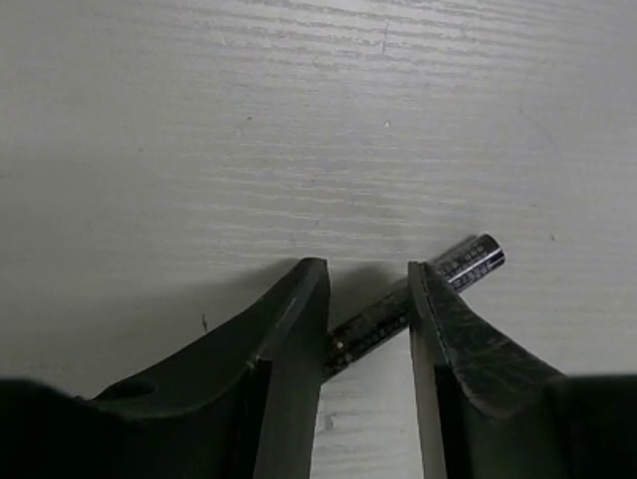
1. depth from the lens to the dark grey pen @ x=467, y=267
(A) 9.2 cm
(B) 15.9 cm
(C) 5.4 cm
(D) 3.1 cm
(B)
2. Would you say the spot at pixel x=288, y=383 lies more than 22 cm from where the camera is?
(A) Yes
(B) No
(B)
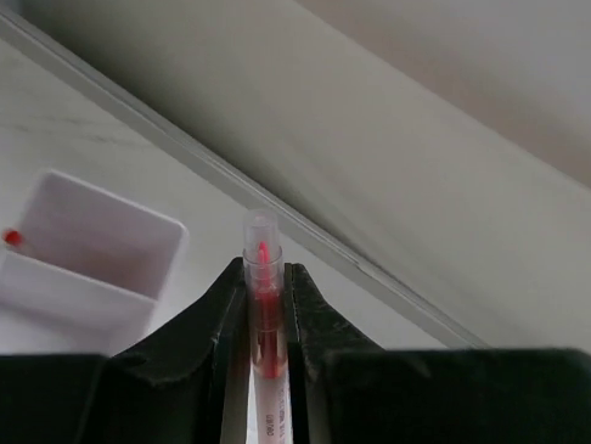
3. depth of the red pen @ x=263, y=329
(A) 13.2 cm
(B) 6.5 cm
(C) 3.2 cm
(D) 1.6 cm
(A)
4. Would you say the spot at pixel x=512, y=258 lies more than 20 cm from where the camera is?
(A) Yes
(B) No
(A)
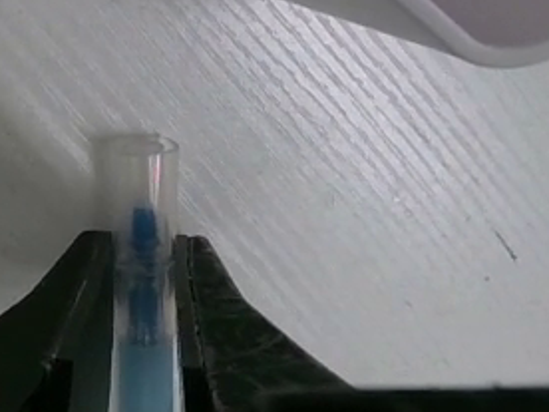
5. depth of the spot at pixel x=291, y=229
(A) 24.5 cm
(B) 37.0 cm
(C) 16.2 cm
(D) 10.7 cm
(C)
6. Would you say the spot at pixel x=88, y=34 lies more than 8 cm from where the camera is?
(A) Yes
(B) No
(A)
